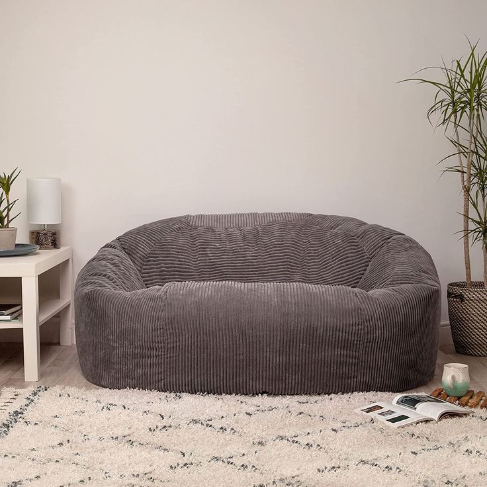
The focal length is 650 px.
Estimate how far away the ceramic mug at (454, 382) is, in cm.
269.3
